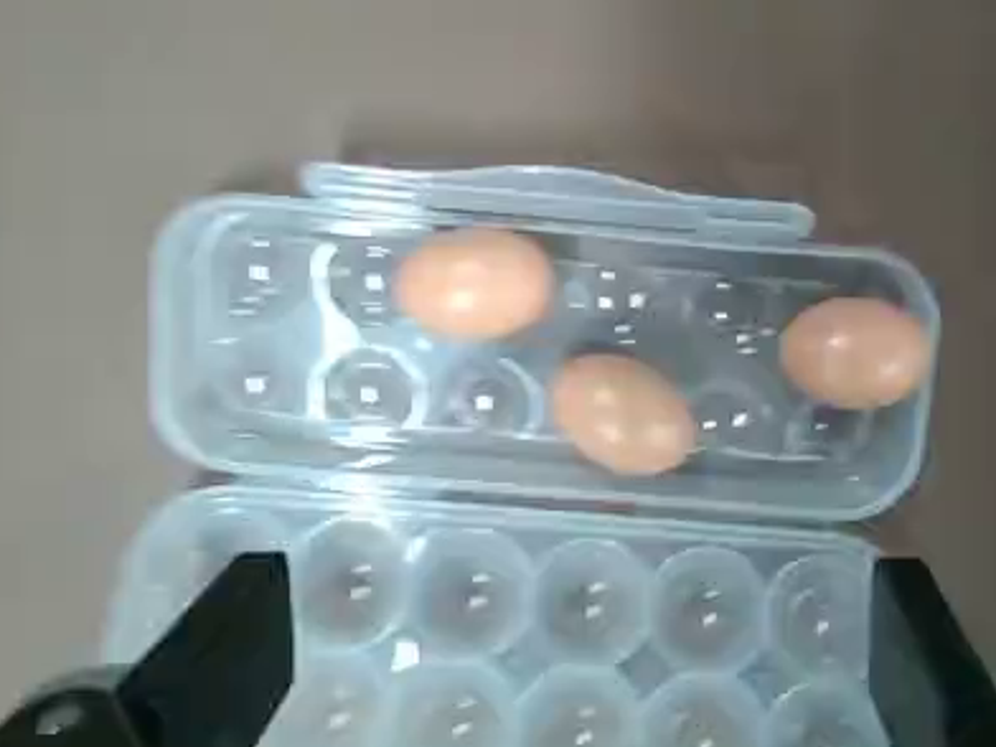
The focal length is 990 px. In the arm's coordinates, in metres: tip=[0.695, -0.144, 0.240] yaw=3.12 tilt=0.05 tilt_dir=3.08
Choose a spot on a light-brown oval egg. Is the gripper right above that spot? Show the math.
Light-brown oval egg: at (473, 285)
Spot straight below the gripper: (600, 301)
Gap right in the picture ≈ -0.045 m
Gap up in the picture ≈ 0.012 m
Picture right, in the arm's axes = (cos(yaw), sin(yaw)) = (cos(3.12), sin(3.12)) = (-1.000, 0.022)
Picture up, in the arm's axes = (-sin(yaw), cos(yaw)) = (-0.022, -1.000)
Move = gap right × picture right + gap up × picture up = -0.045 × (-1.000, 0.022) + 0.012 × (-0.022, -1.000) = (0.045, -0.013) m
New position = tip + move = (0.695, -0.144) + (0.045, -0.013) = (0.740, -0.157) m
Distance to move = √(0.045² + (-0.013)²) = 0.047 m
Lined up (within 0.02 m)? 0.047 ≥ 0.02, so no
